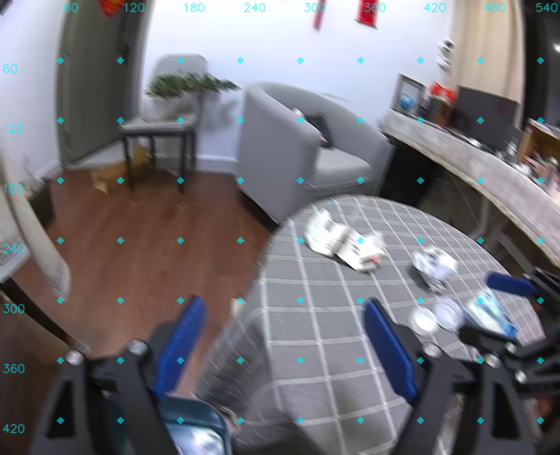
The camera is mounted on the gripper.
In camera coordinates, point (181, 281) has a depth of 83.3 cm.
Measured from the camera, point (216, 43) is 114.8 cm away.
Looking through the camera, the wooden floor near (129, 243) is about 93.0 cm away.
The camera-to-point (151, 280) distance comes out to 80.0 cm.
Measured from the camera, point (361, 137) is 125.3 cm away.
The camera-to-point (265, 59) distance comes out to 125.2 cm.
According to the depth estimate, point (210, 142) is 154.8 cm from the camera.
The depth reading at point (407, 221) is 38.8 cm.
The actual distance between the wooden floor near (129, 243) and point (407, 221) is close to 106.2 cm.
